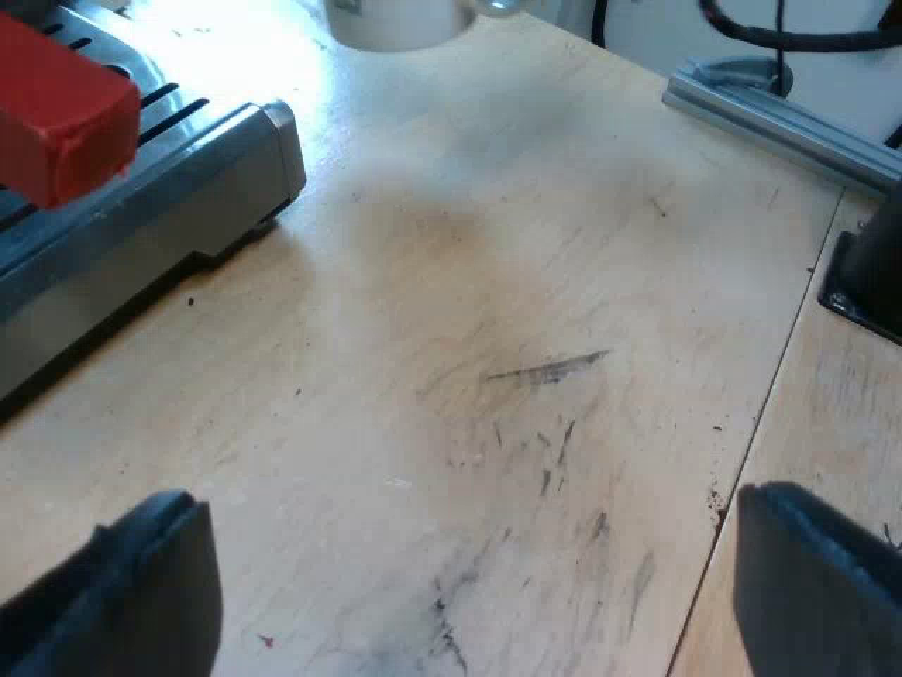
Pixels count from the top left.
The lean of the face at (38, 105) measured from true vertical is 88 degrees.
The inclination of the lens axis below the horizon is 45 degrees.
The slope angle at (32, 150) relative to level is 85 degrees.
